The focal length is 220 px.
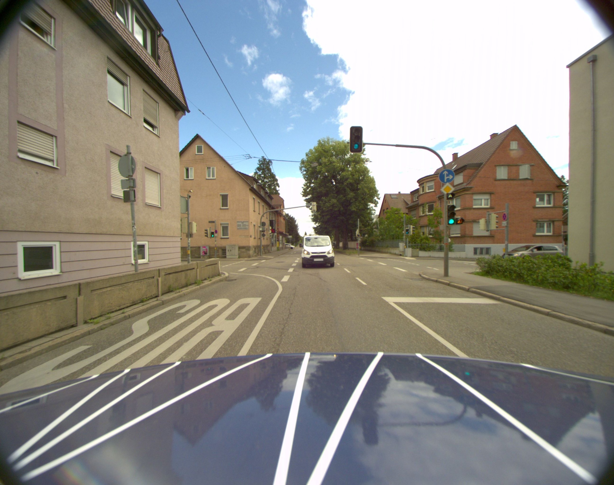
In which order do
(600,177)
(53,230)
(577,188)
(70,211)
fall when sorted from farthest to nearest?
(577,188), (600,177), (70,211), (53,230)

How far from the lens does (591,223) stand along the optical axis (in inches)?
356

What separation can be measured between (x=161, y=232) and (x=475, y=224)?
87.7 ft

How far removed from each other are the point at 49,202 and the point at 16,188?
1.97 feet

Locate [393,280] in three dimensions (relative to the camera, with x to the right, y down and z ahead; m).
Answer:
(3.75, 1.54, 9.44)

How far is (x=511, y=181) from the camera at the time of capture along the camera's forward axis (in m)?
21.8

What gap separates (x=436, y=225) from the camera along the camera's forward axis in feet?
71.2

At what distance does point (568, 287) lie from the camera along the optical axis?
6.11 metres

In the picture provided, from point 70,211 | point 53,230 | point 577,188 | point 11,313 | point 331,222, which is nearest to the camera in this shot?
point 11,313

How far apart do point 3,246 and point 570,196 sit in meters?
19.0

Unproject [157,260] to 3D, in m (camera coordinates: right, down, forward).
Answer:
(-6.03, 0.63, 8.64)

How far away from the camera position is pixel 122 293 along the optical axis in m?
4.97

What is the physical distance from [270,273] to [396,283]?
6611 millimetres

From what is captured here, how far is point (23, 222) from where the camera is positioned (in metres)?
4.59

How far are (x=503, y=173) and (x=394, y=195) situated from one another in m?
30.8

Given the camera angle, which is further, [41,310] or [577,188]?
[577,188]

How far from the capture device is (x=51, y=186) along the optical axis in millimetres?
5094

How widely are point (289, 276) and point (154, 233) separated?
19.6ft

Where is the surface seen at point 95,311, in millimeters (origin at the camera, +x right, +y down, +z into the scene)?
(-4275, 1327, 4337)

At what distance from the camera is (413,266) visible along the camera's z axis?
14.3m

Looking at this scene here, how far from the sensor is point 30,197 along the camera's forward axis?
4697mm

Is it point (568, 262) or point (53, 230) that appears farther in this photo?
point (568, 262)

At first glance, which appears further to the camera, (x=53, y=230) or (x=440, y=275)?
(x=440, y=275)
